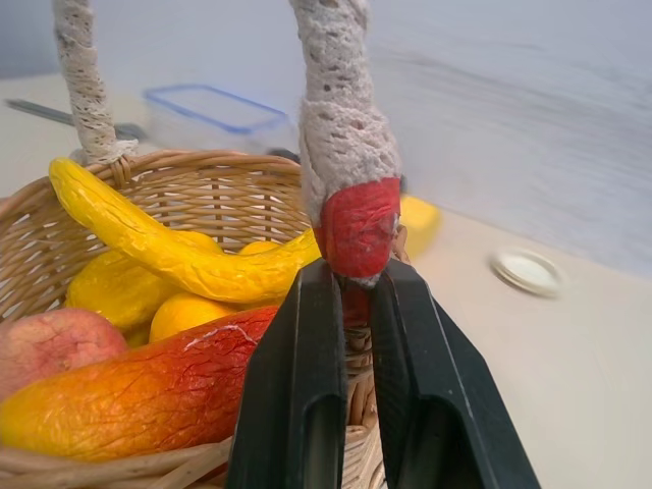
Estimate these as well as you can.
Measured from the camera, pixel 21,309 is 219 millimeters away.
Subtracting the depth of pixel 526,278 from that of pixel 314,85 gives -358 millimeters.
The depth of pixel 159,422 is 125 millimeters.
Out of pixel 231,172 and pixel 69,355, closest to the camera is pixel 69,355.
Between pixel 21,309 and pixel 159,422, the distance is 150 millimeters.
